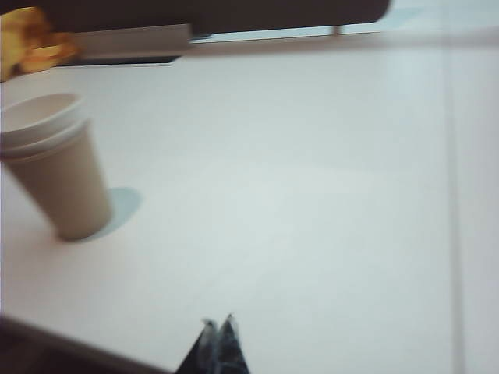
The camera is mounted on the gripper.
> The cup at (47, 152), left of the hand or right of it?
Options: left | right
left
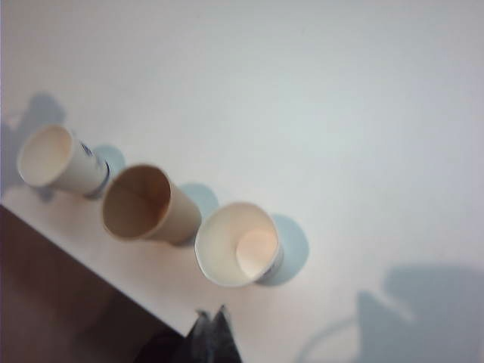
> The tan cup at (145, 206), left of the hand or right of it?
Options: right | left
left
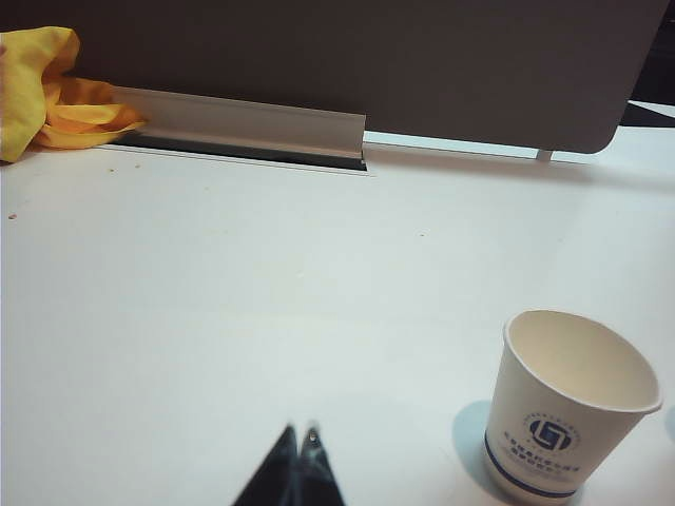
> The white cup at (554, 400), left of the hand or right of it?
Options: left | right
right
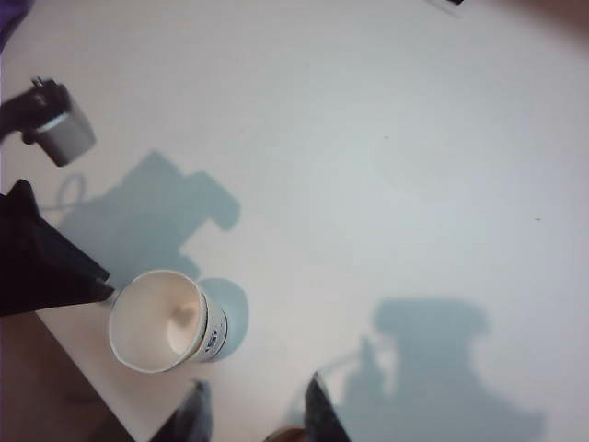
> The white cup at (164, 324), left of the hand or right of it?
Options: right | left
left
